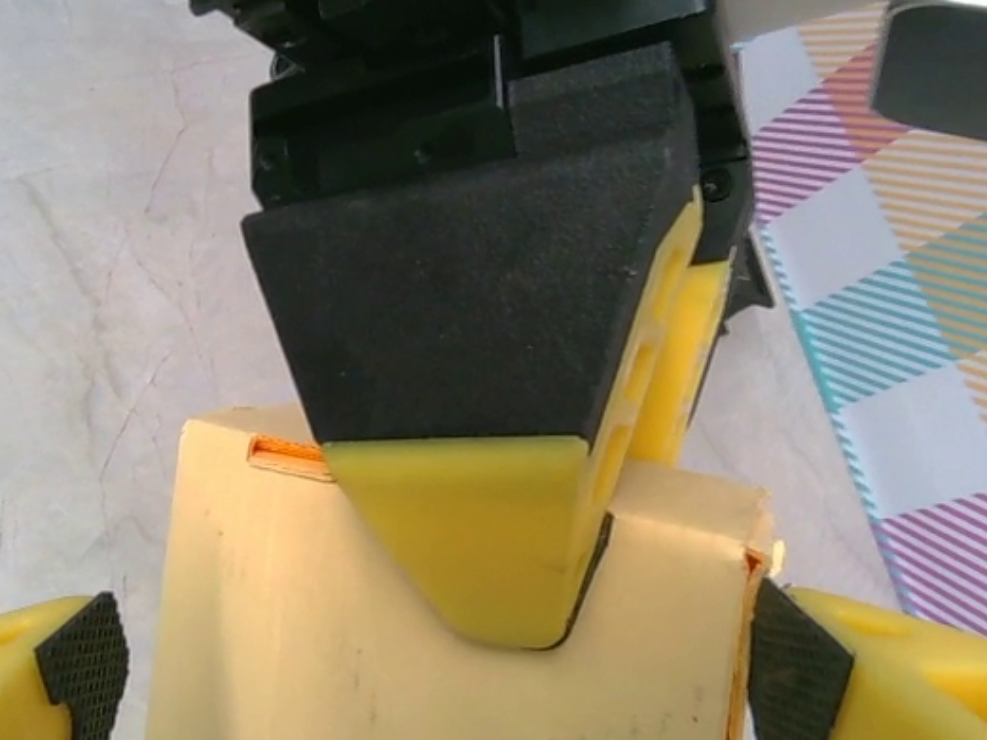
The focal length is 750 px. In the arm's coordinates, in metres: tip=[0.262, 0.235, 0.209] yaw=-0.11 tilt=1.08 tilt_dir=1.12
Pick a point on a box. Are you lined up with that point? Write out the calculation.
Box: at (389, 712)
Where the gripper would land if it went straight down: (313, 668)
Gap right in the picture ~ 0.010 m
Gap up in the picture ~ -0.007 m
Picture right, in the arm's axes = (cos(yaw), sin(yaw)) = (cos(-0.11), sin(-0.11)) = (0.994, -0.110)
Picture up, in the arm's axes = (-sin(yaw), cos(yaw)) = (0.110, 0.994)
Move = gap right * picture right + gap up * picture up = 0.010 * (0.994, -0.110) + (-0.007) * (0.110, 0.994) = (0.009, -0.008) m
New position = tip + move = (0.262, 0.235) + (0.009, -0.008) = (0.271, 0.227) m
Length of the move = sqrt(0.009**2 + (-0.008)**2) = 0.012 m
Lined up (within 0.02 m)? 0.012 < 0.02, so yes
